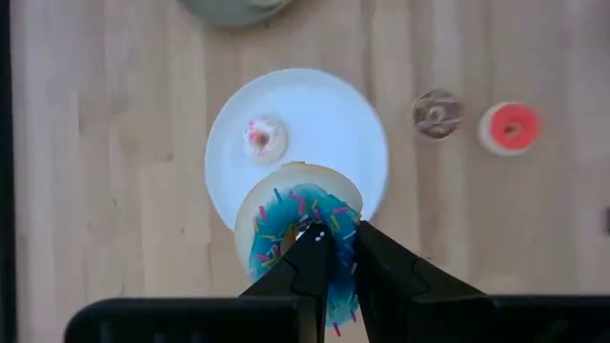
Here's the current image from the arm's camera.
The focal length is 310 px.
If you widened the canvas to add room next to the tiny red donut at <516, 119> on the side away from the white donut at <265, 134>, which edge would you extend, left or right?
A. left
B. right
B
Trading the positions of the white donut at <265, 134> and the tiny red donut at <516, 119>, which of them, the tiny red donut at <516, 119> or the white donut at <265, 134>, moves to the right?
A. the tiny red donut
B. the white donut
B
